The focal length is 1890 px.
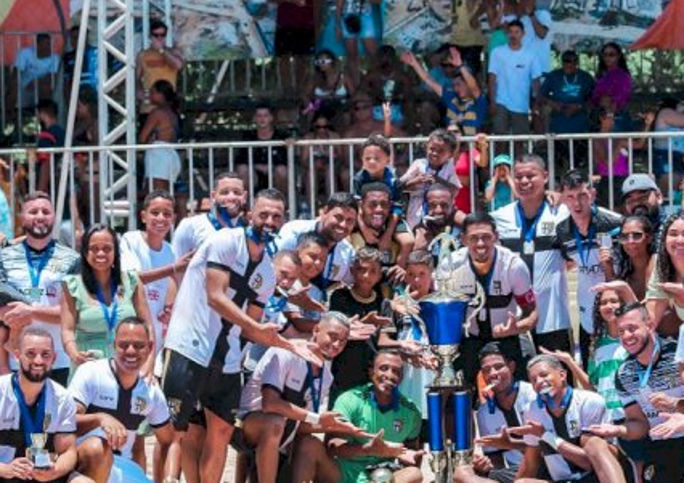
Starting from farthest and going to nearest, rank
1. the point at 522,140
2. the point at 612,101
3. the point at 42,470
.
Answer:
1. the point at 612,101
2. the point at 522,140
3. the point at 42,470

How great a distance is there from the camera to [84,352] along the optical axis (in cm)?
1022

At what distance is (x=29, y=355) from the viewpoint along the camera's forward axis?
8.60 meters

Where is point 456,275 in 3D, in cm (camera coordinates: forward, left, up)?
(1047, -64, -19)

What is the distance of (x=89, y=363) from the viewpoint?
30.5 ft

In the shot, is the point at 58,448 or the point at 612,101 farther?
the point at 612,101

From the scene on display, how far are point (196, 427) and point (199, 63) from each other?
900 centimetres

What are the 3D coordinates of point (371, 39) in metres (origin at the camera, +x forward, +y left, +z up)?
(17.57, -0.28, 1.88)

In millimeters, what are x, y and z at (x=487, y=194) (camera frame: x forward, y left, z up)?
(12553, -965, 310)

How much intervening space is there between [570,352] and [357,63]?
7.18 m

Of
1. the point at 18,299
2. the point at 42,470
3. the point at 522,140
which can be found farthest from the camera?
the point at 522,140

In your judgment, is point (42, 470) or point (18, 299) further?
point (18, 299)

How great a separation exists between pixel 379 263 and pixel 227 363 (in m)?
1.22

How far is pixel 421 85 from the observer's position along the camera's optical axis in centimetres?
1733

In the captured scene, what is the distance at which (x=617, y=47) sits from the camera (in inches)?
668

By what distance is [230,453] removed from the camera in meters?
12.1

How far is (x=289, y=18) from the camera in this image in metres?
17.6

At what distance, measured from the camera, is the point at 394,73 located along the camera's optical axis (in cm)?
1717

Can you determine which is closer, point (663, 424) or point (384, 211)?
point (663, 424)

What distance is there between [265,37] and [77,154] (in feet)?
11.2

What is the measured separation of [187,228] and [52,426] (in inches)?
108

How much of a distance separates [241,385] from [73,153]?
427cm

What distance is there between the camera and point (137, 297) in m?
10.2
